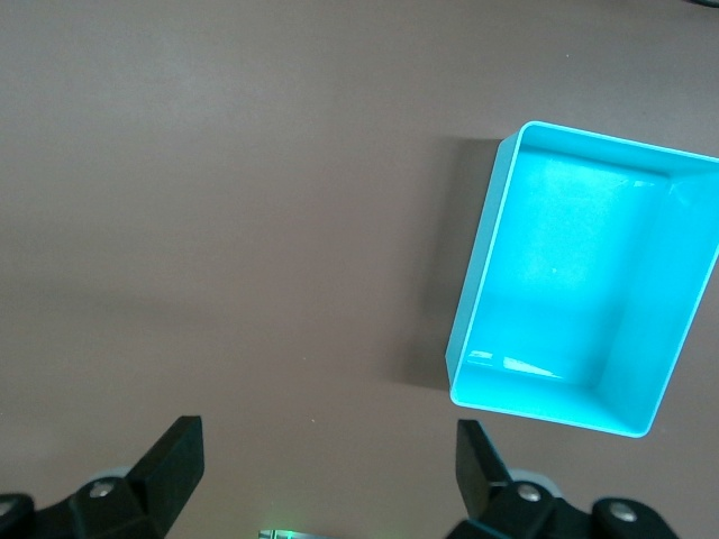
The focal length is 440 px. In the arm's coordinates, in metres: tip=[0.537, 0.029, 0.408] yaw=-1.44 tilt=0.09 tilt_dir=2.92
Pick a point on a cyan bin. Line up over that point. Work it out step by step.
Cyan bin: pixel (472, 304)
Where the gripper would land: (360, 254)
Offset right in the image ≈ 0.129 m
Offset up in the image ≈ -0.045 m
Image right, in the arm's axes = (cos(yaw), sin(yaw)) = (cos(-1.44), sin(-1.44)) = (0.130, -0.991)
Image up, in the arm's axes = (-sin(yaw), cos(yaw)) = (0.991, 0.130)
Move = offset right · image right + offset up · image up = 0.129 · (0.130, -0.991) + (-0.045) · (0.991, 0.130) = (-0.028, -0.134) m
Target = tip + move = (0.537, 0.029) + (-0.028, -0.134) = (0.509, -0.105) m
Length of the move = √((-0.028)² + (-0.134)²) = 0.137 m
Lined up to begin with (within 0.02 m)? 0.137 ≥ 0.02, so no
